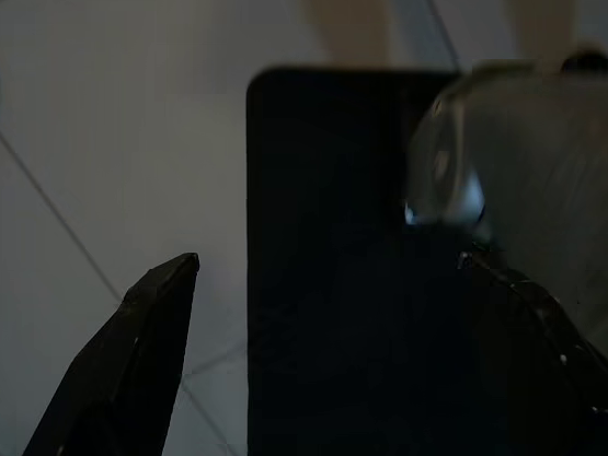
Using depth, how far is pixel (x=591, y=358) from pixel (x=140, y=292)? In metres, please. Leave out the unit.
0.080

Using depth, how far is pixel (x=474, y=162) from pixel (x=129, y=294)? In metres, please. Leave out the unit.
0.181

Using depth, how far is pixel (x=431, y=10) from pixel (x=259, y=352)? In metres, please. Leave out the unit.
0.519

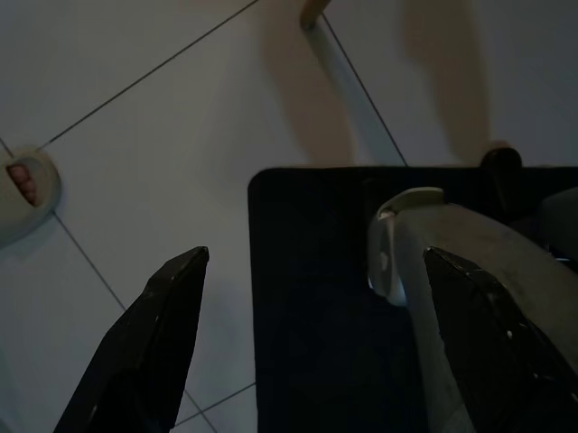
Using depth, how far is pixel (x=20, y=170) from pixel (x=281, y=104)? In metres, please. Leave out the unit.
0.442

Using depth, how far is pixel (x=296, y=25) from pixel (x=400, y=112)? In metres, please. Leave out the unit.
0.222

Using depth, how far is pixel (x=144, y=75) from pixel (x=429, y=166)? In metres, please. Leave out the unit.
0.504

